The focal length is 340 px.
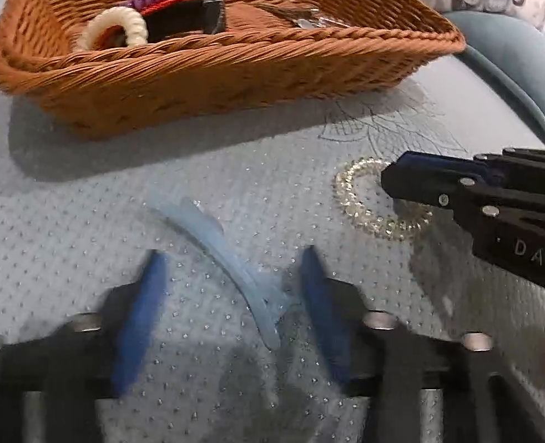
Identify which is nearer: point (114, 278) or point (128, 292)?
point (128, 292)

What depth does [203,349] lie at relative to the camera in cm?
11.4

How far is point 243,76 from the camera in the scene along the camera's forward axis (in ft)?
0.479

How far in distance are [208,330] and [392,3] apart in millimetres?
272

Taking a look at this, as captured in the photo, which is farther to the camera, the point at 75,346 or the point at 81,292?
the point at 81,292

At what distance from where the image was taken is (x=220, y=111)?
17.7cm

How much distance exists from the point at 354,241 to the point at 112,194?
11.0 centimetres

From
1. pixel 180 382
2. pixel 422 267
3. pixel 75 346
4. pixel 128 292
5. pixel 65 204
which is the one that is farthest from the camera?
pixel 422 267

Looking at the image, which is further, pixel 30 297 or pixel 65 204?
pixel 65 204

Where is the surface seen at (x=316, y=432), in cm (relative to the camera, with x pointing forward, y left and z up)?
(10.5, -1.7, -7.5)

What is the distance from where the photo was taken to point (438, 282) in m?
0.148

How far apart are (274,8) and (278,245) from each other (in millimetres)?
201

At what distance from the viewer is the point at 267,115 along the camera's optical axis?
18.8 centimetres

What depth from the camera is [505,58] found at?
1.087 feet

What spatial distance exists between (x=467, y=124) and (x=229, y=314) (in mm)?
240

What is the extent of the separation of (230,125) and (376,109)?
105mm

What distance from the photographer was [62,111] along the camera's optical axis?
123 millimetres

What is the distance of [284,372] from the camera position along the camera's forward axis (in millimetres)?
115

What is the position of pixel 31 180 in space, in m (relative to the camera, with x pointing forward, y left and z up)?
(0.132, 0.114, 0.016)

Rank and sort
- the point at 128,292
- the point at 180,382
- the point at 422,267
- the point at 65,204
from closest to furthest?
the point at 128,292 → the point at 180,382 → the point at 65,204 → the point at 422,267

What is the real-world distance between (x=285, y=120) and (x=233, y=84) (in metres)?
0.048

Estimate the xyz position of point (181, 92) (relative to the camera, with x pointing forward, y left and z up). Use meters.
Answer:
(0.140, 0.040, 0.057)

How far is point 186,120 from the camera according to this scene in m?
0.173
